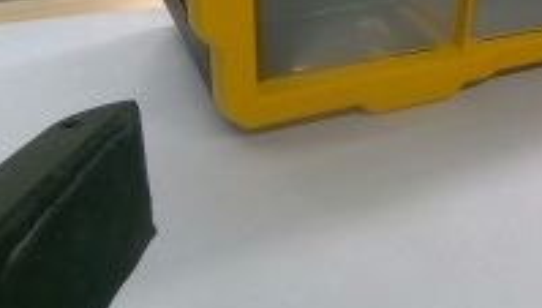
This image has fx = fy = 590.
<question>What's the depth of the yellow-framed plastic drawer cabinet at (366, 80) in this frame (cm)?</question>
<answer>about 30 centimeters</answer>
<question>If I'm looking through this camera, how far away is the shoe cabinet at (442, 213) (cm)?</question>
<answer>shoe cabinet not found</answer>
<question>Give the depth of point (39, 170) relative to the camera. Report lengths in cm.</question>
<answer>about 7 centimeters</answer>
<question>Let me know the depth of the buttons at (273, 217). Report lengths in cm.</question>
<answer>buttons not found</answer>
